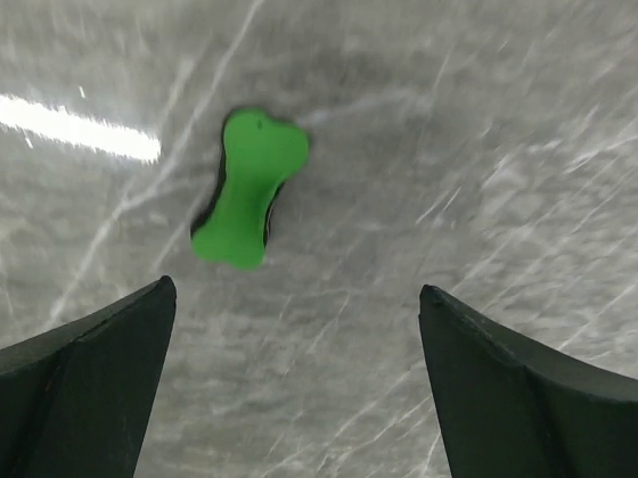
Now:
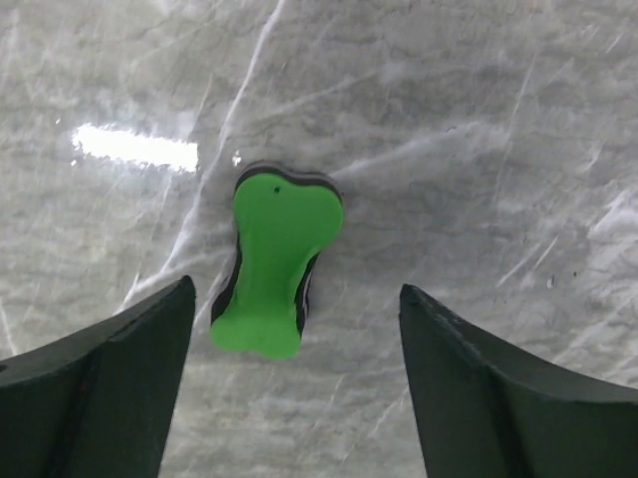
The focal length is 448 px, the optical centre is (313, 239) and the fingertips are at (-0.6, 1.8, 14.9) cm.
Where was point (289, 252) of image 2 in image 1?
[264, 178]
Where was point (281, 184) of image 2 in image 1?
[264, 122]
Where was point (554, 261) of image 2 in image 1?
[457, 206]
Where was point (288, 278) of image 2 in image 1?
[260, 200]
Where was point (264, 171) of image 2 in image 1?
[250, 110]
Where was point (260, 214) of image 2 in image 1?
[244, 144]
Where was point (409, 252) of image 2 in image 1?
[352, 190]
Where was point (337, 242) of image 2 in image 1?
[298, 178]
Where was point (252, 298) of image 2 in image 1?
[228, 216]
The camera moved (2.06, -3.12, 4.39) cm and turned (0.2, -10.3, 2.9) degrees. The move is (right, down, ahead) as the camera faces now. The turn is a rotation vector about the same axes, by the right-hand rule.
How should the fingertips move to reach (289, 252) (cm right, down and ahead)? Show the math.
Match in image 1: (264, 178)
Lens distortion: small
With the camera's turn undone = (264, 178) rotated by (-0.2, 10.3, -2.9) degrees = (342, 180)
Disparity in y = 180 - 252 = -72 px
Pixels from centre = 180 - 239 = -59 px
Depth = (focal length × move down - pixels from centre × move ahead) / disparity = (448 × (-3.12) - (-59) × 4.39) / (-72) = (-1397.76 - (-259.01)) / (-72) = -1138.75 / (-72) = 15.8 cm
Right of the camera = (x - centre x) × depth / focal length = (289 - 313) × 15.8 / 448 = -0.8 cm
Down from the camera = (y - centre y) × depth / focal length = (252 - 239) × 15.8 / 448 = 0.5 cm
From the fingertips = (right, down, depth) - fingertips = (-0.8, 0.5, 15.8) - (-0.6, 1.8, 14.9) = (-0.2, -1.3, 0.9) cm
If I closed now, would that point be between the fingertips? no
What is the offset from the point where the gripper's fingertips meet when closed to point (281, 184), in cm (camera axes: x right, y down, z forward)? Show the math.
Match in image 1: (264, 122)
Lens distortion: small
With the camera's turn undone = (264, 122) rotated by (-0.2, 10.3, -2.9) degrees = (339, 125)
Disparity in y = 125 - 184 = -59 px
Pixels from centre = 125 - 239 = -114 px
Depth = (focal length × move down - pixels from centre × move ahead) / disparity = (448 × (-3.12) - (-114) × 4.39) / (-59) = (-1397.76 - (-500.46)) / (-59) = -897.3 / (-59) = 15.2 cm
Right of the camera = (x - centre x) × depth / focal length = (281 - 313) × 15.2 / 448 = -1.1 cm
Down from the camera = (y - centre y) × depth / focal length = (184 - 239) × 15.2 / 448 = -1.9 cm
From the fingertips = (right, down, depth) - fingertips = (-1.1, -1.9, 15.2) - (-0.6, 1.8, 14.9) = (-0.5, -3.7, 0.3) cm
If I closed now, would that point be between the fingertips? no
